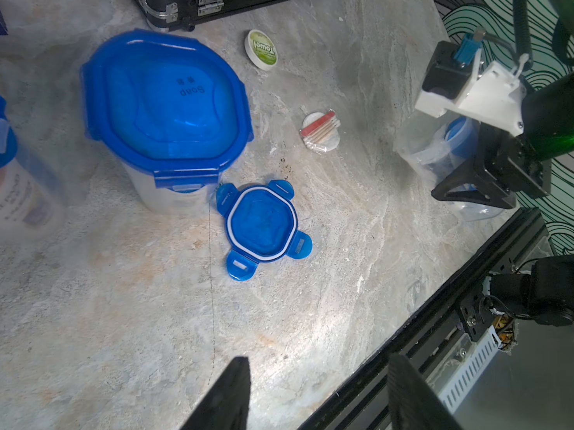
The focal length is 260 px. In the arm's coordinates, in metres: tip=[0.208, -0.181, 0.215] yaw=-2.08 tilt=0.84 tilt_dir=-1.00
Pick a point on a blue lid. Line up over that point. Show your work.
Blue lid: pixel (166, 100)
Spot straight below the gripper: (226, 314)
Error right in the picture ≈ -0.065 m
Error up in the picture ≈ 0.124 m
Picture right, in the arm's axes = (cos(yaw), sin(yaw)) = (cos(-2.08), sin(-2.08)) = (-0.487, -0.873)
Picture up, in the arm's axes = (-sin(yaw), cos(yaw)) = (0.873, -0.487)
Move = error right * picture right + error up * picture up = -0.065 * (-0.487, -0.873) + 0.124 * (0.873, -0.487) = (0.140, -0.004) m
New position = tip + move = (0.208, -0.181) + (0.140, -0.004) = (0.348, -0.185) m
Length of the move = sqrt(0.140^2 + (-0.004)^2) = 0.140 m
Lined up already (within 0.02 m)? 0.140 >= 0.02, so no
